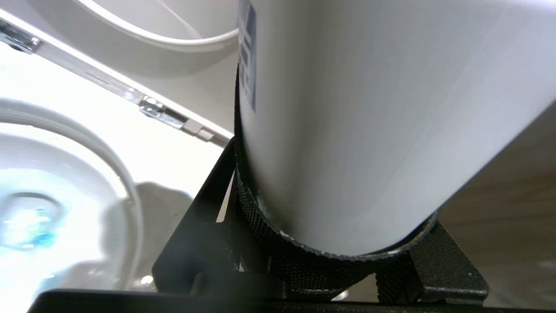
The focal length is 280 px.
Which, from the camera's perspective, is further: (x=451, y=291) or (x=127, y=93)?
(x=127, y=93)

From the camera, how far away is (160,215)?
0.345m

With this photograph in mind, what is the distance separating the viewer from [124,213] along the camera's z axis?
389 mm

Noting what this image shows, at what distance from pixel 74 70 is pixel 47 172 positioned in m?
0.167

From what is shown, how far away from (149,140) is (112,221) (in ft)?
0.451

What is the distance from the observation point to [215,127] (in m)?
0.374

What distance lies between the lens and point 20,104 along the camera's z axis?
11.85 inches

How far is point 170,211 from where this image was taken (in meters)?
0.352

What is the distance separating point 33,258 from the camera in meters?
0.396

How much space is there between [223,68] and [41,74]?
0.212 m

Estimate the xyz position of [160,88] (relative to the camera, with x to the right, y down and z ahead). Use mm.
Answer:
(-142, -82, 332)

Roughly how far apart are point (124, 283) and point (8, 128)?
23.3 centimetres

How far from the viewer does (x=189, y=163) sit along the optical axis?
0.382 metres

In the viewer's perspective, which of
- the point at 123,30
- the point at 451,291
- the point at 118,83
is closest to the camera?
the point at 451,291

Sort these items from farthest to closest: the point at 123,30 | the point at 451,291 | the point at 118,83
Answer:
the point at 118,83 > the point at 123,30 > the point at 451,291

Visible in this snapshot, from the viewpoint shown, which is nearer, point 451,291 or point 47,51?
point 451,291

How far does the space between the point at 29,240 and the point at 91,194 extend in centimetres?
11.4

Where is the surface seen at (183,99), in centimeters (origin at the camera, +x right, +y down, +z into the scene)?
(-11.9, -7.1, 34.3)

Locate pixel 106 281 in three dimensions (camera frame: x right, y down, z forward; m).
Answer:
(-0.228, 0.164, 0.363)

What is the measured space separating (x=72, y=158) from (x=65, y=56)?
0.137 m

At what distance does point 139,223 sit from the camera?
37.5cm

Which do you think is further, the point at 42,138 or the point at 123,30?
the point at 42,138

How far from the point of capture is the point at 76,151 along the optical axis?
0.370m
